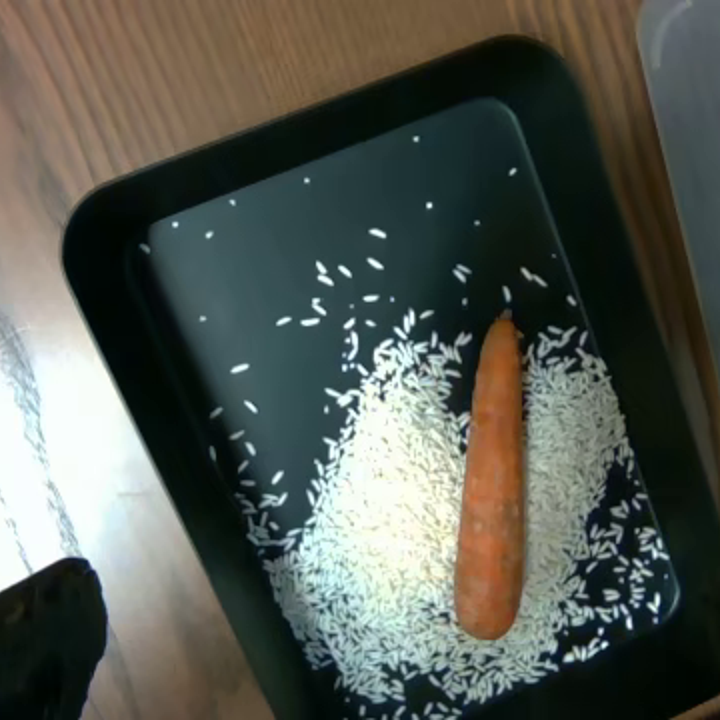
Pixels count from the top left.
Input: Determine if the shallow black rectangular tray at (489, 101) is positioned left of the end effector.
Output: No.
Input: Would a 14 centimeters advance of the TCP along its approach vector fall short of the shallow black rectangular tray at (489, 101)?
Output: Yes.
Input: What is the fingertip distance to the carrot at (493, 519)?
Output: ~16.7 centimeters.
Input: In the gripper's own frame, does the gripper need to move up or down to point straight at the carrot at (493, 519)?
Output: Down.
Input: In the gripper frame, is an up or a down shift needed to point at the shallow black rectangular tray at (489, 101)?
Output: Up.
